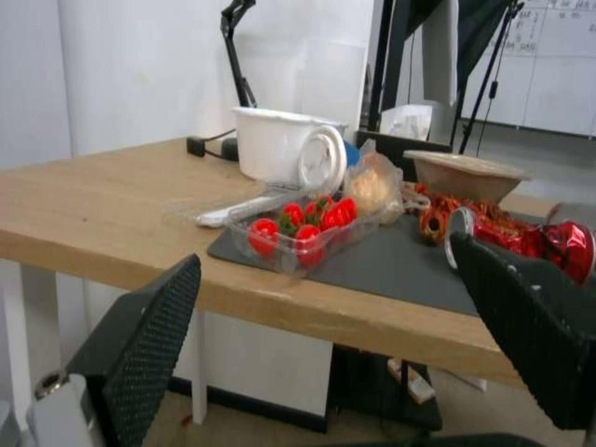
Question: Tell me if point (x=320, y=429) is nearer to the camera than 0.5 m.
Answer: No

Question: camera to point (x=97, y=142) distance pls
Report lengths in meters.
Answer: That's 0.940 m.

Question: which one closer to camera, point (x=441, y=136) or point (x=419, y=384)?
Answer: Looks like point (x=419, y=384).

